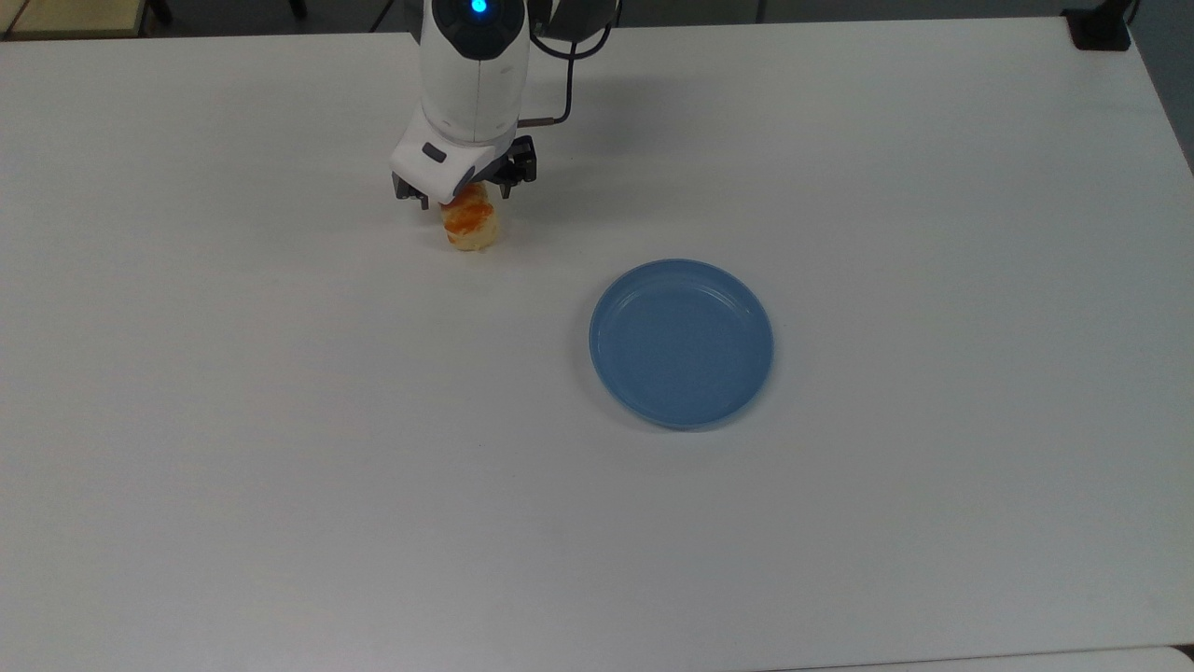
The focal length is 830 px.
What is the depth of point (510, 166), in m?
0.912
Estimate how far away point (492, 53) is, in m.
0.619
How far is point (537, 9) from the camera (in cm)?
69.3
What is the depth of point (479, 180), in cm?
82.2
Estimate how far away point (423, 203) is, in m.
0.909
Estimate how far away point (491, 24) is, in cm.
61.6
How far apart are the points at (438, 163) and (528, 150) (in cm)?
15.0
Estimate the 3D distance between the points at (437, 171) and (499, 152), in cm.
6.2
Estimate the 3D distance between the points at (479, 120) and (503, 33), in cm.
9.3
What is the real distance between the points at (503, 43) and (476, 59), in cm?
2.3
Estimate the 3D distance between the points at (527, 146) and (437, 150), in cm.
15.0
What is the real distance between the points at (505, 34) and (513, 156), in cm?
25.1
